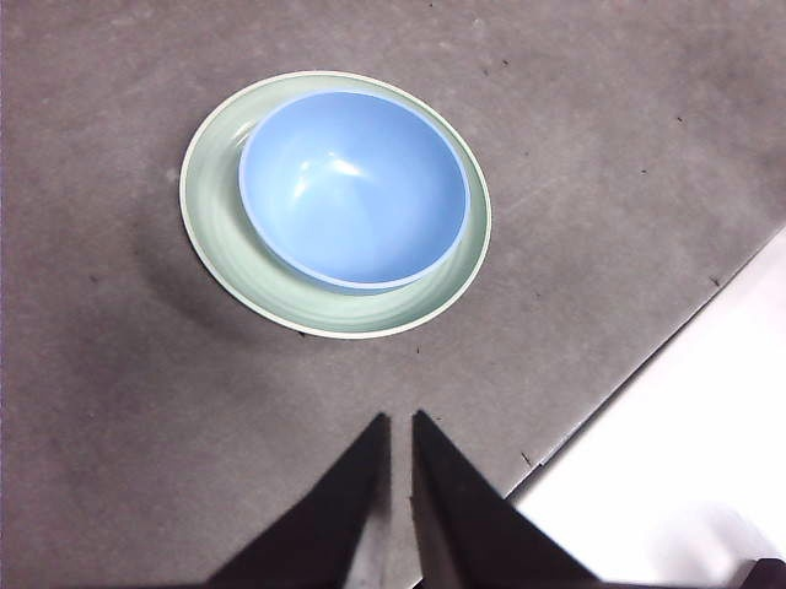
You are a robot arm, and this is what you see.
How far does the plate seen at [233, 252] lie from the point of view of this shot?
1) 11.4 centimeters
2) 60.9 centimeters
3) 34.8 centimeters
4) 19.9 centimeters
3) 34.8 centimeters
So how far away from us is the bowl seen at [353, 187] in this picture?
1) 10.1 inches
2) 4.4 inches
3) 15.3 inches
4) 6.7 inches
3) 15.3 inches
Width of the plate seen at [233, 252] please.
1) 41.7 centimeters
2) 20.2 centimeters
2) 20.2 centimeters
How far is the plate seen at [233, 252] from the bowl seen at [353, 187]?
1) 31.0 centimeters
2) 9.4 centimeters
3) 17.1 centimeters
2) 9.4 centimeters
